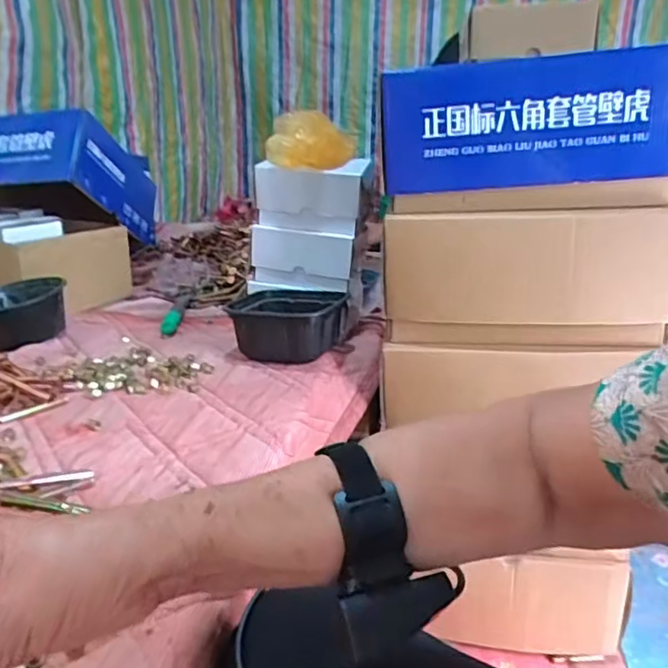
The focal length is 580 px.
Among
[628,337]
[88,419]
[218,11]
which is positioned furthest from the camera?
[218,11]

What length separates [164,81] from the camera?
1990mm

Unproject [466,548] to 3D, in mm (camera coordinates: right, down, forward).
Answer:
(75, 122, 331)

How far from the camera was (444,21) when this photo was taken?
2.497 m

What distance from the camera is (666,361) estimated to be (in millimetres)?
274

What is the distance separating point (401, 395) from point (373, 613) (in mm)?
546

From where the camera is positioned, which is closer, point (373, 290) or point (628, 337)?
point (628, 337)

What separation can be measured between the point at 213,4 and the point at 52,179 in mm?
1592

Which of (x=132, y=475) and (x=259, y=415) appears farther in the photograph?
(x=259, y=415)

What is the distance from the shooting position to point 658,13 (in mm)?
2255

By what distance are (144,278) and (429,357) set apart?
80.2 centimetres

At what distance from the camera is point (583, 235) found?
0.749 m

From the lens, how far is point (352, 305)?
1.065 metres

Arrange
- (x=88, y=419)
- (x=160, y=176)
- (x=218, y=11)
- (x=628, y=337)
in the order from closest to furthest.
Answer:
(x=88, y=419) < (x=628, y=337) < (x=160, y=176) < (x=218, y=11)

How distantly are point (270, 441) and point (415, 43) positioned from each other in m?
2.225

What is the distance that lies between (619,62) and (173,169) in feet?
5.606

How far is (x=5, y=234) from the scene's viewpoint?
989mm

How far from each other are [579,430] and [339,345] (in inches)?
25.67

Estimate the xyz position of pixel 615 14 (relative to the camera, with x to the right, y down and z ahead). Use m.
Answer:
(1.051, -1.194, 2.185)

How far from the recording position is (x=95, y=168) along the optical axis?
1104 mm

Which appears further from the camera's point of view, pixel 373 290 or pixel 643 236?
pixel 373 290

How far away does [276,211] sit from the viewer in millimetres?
950

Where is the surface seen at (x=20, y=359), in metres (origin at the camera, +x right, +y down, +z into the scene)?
(-0.460, 0.037, 0.857)
